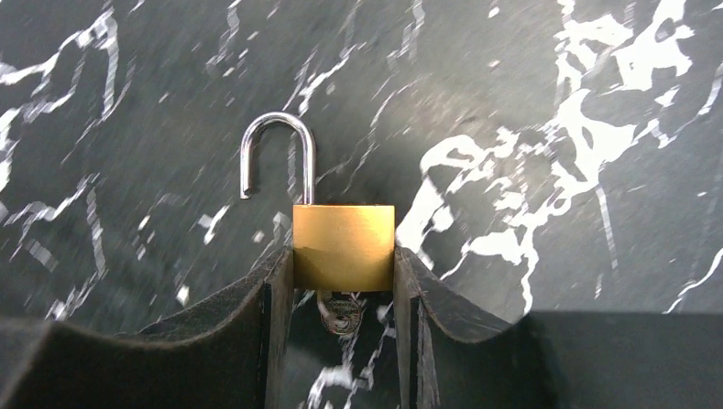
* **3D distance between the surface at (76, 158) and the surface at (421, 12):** 0.153 meters.
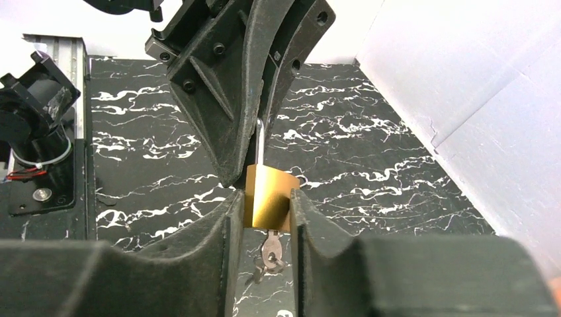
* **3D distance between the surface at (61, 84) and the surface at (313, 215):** 0.398 meters.
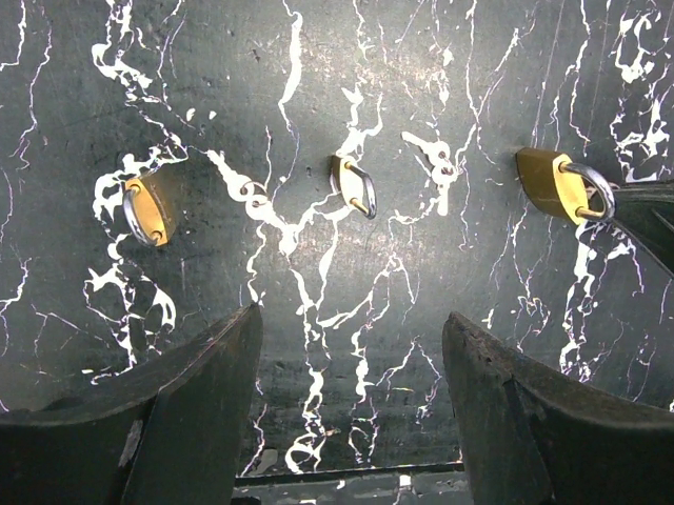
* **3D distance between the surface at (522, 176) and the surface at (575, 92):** 0.065 meters.
